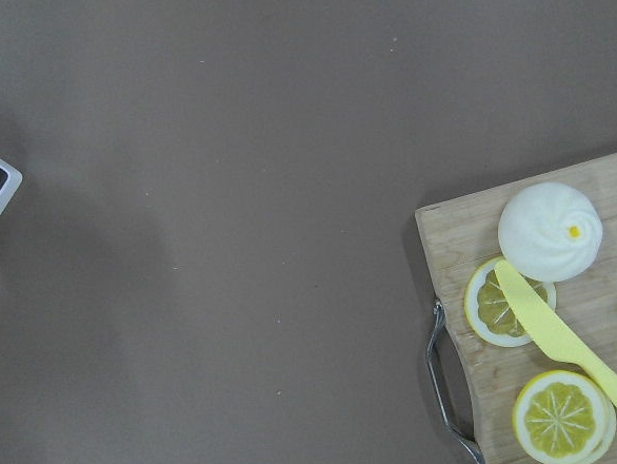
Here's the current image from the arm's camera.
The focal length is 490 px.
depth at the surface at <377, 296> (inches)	13.0
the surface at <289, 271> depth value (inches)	13.0
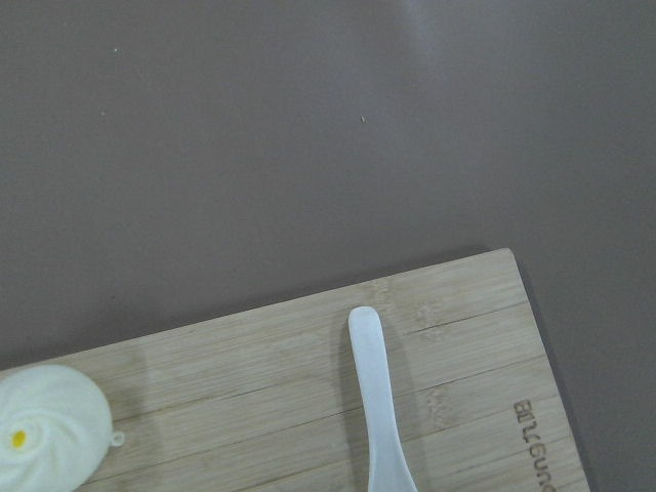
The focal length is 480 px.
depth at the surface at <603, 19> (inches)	13.7
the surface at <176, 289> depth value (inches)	10.6
